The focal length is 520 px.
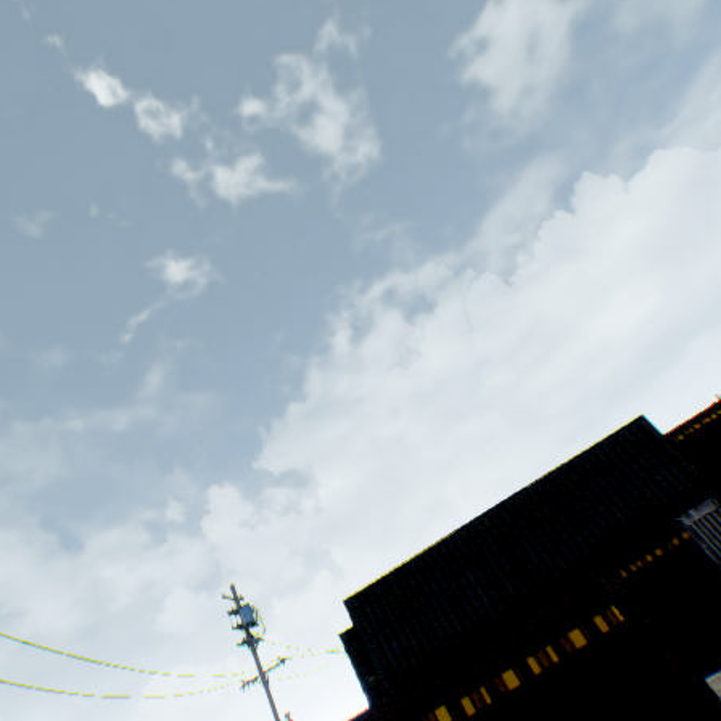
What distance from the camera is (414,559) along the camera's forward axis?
748 inches

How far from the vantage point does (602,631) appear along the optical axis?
21.5 ft

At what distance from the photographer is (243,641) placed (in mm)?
23000

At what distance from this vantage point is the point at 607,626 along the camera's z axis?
6.57 metres

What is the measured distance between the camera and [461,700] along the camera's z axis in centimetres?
657

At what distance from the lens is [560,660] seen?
6.53 metres

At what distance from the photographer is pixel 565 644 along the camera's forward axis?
660cm
